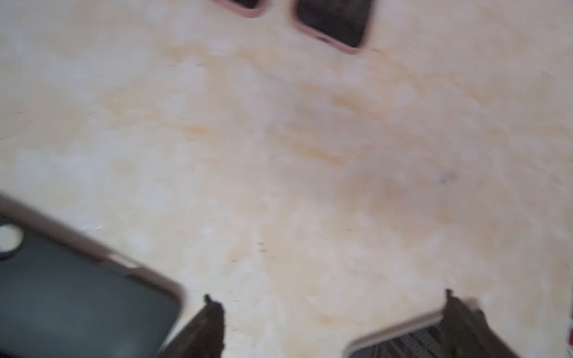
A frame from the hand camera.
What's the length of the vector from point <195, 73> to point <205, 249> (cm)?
I'd say 12.8 centimeters.
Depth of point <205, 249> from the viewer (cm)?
22.7 centimeters.
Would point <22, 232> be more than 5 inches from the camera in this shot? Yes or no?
Yes.
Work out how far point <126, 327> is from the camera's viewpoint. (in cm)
That's 21.8 centimeters.
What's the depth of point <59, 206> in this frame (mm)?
It's about 217 millimeters away.
